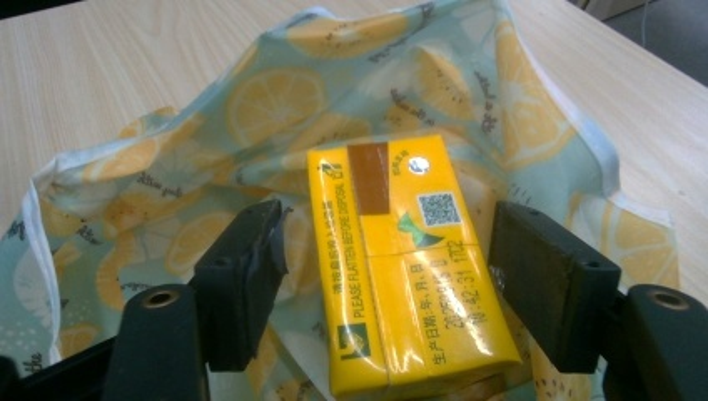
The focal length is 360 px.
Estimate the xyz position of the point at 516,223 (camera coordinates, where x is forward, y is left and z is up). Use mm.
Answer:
(84, -38, -5)

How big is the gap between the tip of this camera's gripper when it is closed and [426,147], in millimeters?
28

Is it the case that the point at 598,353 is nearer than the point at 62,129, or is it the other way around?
the point at 598,353

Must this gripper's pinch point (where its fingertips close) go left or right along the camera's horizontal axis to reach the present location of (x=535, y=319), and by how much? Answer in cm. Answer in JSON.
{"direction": "right", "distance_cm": 3.1}

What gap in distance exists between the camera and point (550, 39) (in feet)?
1.041

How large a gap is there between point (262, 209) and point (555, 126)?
0.084m

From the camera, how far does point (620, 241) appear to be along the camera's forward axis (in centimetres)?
11.2

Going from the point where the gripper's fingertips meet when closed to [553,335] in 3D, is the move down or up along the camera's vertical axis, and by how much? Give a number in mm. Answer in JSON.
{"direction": "down", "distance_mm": 21}

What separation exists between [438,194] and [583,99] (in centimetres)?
24.1

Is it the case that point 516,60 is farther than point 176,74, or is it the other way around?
point 176,74

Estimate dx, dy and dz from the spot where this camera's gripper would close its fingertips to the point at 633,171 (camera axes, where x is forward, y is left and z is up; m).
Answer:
(0.131, -0.180, 0.026)

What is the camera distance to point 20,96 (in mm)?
260

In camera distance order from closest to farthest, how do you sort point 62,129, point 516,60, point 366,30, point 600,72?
point 516,60 → point 366,30 → point 62,129 → point 600,72

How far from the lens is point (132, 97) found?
0.863 feet

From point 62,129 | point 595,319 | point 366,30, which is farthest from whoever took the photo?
point 62,129

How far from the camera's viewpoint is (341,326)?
81 mm

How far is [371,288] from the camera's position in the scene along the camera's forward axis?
93mm

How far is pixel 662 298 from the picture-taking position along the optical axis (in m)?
0.063

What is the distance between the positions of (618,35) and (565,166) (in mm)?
317

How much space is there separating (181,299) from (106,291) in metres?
0.139

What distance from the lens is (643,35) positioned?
1447mm

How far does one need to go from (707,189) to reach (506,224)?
245 millimetres

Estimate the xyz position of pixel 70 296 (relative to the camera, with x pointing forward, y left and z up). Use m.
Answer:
(0.164, 0.129, -0.044)

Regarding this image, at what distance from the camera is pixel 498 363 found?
0.086m

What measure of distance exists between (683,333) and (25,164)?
31.4cm

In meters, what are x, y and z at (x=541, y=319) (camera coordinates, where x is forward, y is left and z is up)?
(0.076, -0.040, -0.025)

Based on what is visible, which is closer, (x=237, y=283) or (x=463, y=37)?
(x=237, y=283)
